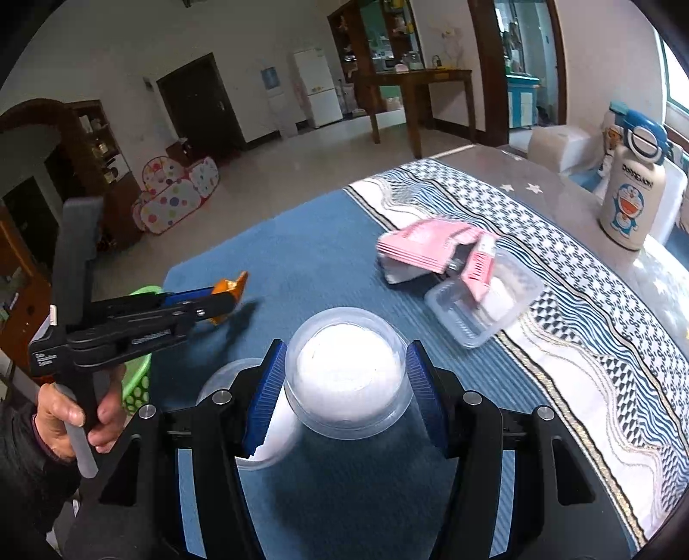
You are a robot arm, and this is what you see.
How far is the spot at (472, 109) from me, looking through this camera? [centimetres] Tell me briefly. Looking through the camera, the spot at (472, 109) is about 198.5 cm away.
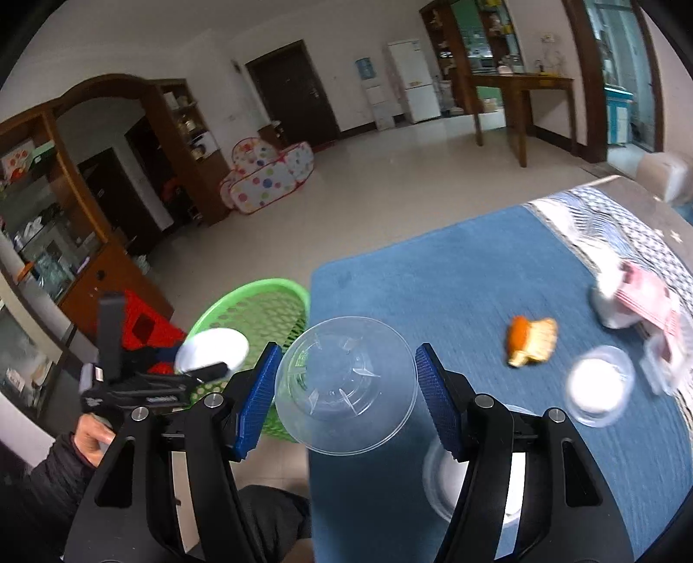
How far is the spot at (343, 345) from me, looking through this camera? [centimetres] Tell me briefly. Looking through the camera, the spot at (343, 345) is about 14.6 cm away.
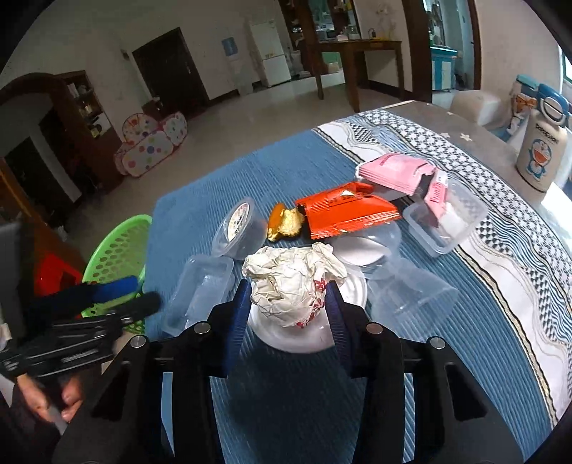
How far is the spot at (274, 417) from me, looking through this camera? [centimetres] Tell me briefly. Looking through the camera, the spot at (274, 417) is about 12.4 cm away.
